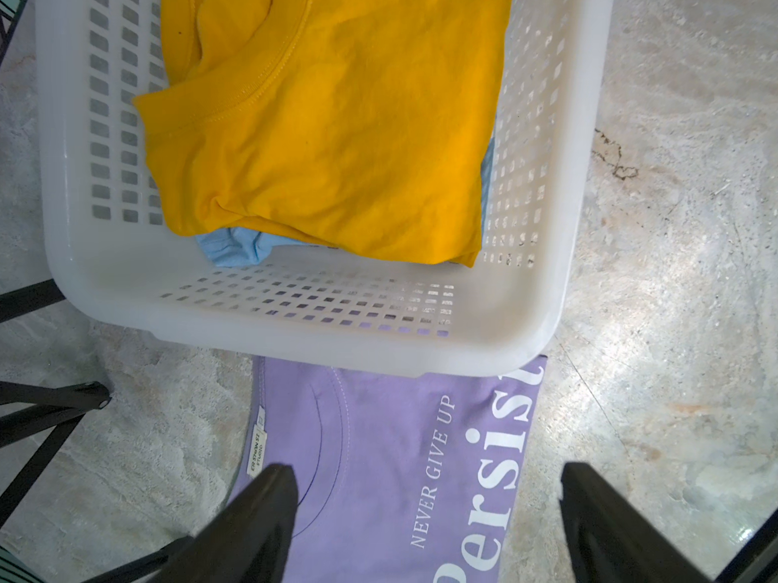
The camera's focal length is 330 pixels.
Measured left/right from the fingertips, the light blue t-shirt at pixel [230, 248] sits 13.7cm to the left.
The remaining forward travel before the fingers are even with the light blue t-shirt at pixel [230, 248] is 15.6cm.
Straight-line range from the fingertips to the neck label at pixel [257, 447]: 23.2cm.
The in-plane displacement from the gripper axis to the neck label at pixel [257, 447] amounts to 13.7cm to the left and 14.1cm down.
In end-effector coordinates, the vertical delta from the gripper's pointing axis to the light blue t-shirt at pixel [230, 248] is 0.5cm up.
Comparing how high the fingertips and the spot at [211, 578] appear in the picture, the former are higher.
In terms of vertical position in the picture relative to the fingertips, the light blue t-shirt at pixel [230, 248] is further up.
